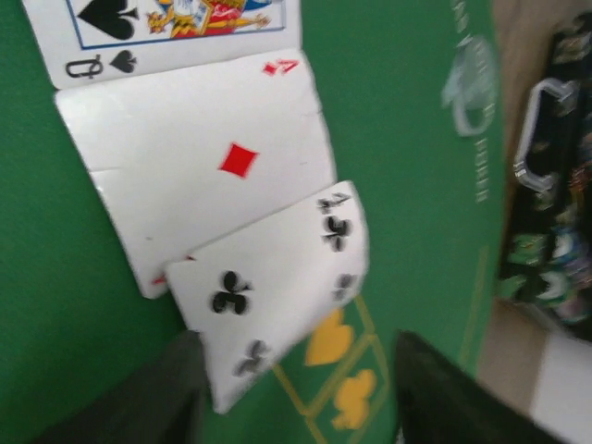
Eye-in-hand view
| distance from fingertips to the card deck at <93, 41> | 9 centimeters |
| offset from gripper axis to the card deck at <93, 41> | left: 5 centimeters, up: 7 centimeters |
